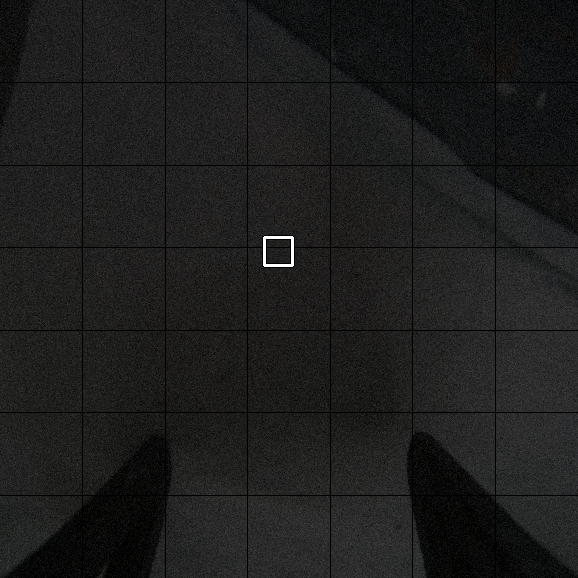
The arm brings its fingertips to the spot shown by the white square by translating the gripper 0.2 cm left, 5.1 cm up and 2.9 cm forward.
